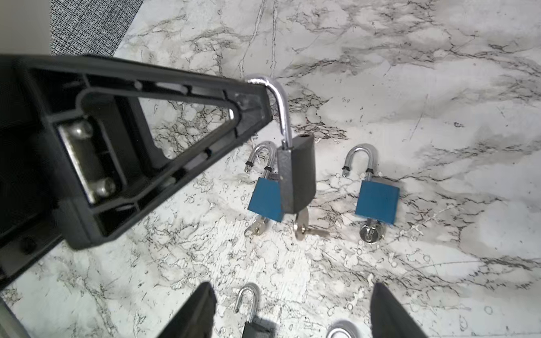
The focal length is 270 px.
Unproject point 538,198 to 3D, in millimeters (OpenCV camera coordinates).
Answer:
(228, 23, 211)

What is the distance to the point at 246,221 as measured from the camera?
0.334m

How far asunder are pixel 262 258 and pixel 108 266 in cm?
24.5

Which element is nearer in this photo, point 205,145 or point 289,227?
point 205,145

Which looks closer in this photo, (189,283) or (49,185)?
(49,185)

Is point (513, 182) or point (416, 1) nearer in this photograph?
point (513, 182)

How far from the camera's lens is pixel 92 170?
104mm

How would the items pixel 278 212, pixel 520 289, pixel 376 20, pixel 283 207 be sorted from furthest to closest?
pixel 376 20 → pixel 278 212 → pixel 520 289 → pixel 283 207

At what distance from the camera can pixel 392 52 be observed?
12.00 inches

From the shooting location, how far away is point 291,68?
1.208ft

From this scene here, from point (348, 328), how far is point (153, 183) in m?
0.228

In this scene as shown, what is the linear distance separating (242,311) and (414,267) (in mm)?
182

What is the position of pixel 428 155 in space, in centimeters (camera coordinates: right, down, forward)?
(16.1, -1.4, 25.9)

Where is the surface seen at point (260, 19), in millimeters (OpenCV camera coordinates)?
(-15, -231, 425)

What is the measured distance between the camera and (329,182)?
299 mm

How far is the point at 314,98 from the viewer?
33.8cm

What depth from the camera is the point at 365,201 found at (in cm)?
26.4

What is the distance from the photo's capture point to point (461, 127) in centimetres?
25.1

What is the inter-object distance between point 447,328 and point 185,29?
0.563 metres

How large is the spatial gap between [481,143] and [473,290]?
12.4 cm

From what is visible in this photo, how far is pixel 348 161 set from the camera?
0.290 metres

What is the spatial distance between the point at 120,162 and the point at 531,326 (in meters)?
0.294

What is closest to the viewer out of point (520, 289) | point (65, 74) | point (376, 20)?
point (65, 74)
